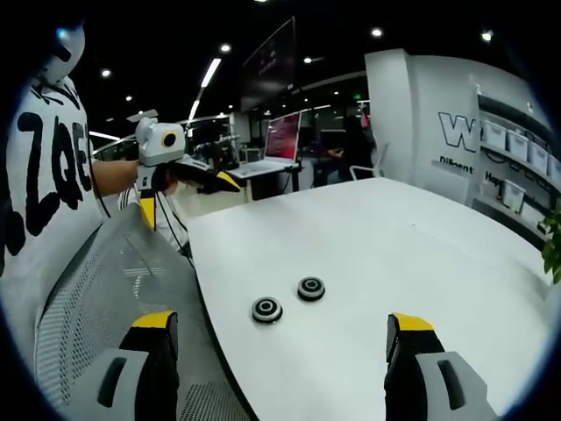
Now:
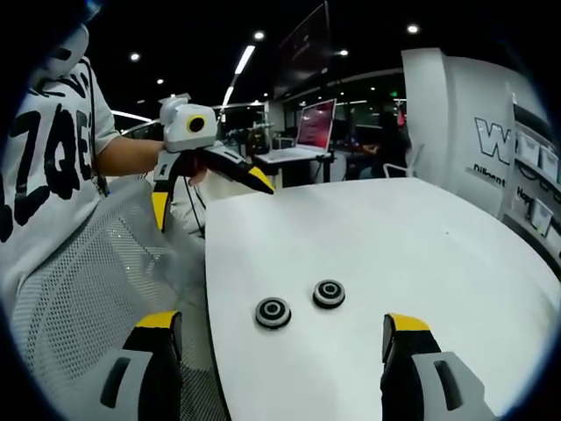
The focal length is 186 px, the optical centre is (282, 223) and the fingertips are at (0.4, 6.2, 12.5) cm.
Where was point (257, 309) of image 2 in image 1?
[253, 307]
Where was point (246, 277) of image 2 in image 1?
[238, 282]
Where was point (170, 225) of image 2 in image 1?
[163, 244]
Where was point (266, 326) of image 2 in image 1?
[261, 321]
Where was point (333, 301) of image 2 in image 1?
[315, 294]
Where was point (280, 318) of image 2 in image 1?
[273, 314]
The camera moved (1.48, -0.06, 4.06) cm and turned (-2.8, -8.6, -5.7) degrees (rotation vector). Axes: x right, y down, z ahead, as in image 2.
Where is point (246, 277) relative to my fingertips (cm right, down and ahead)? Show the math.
In image 1: (238, 282)
Lens distortion: too large to triangulate
Depth ≈ 28.2 cm
Right of the camera ≈ -5.7 cm
Down from the camera ≈ 8.6 cm
From the fingertips = (right, down, depth) - fingertips = (-5.7, 8.6, 28.2) - (0.4, 6.2, 12.5) = (-6.1, 2.4, 15.7) cm
Would the fingertips close on that exact spot? no
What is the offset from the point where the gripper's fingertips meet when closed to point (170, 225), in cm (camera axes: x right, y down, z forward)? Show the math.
In image 1: (163, 244)
Lens distortion: too large to triangulate
Depth ≈ 28.0 cm
Right of the camera ≈ -19.4 cm
Down from the camera ≈ 0.4 cm
From the fingertips = (right, down, depth) - fingertips = (-19.4, 0.4, 28.0) - (0.4, 6.2, 12.5) = (-19.8, -5.8, 15.5) cm
Would the fingertips close on that exact spot? no
